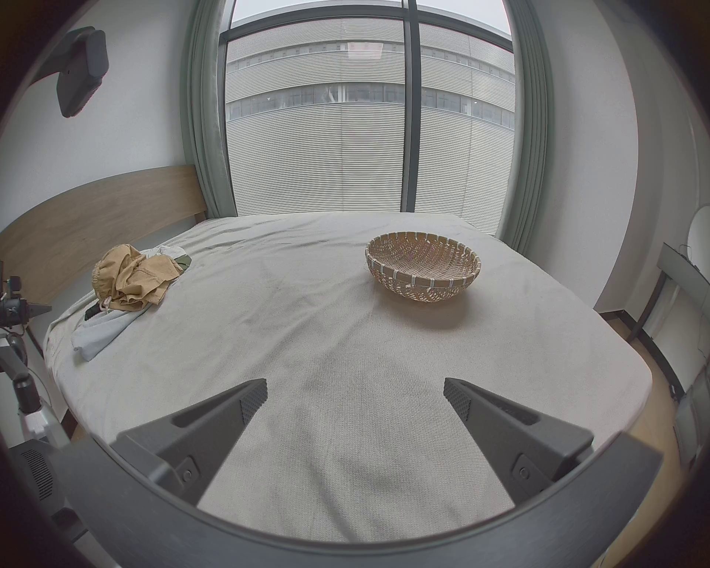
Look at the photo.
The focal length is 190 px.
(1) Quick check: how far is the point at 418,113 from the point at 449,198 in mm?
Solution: My estimate is 651 millimeters.
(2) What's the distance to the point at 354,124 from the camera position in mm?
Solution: About 1117 millimeters.
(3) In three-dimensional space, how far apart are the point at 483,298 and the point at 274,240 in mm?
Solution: That's roughly 756 millimeters.
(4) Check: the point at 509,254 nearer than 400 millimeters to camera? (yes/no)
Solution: no
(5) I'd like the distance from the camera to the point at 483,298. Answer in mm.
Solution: It's 396 millimeters away.
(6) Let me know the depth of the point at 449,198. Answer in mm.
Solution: I'd estimate 1285 millimeters.
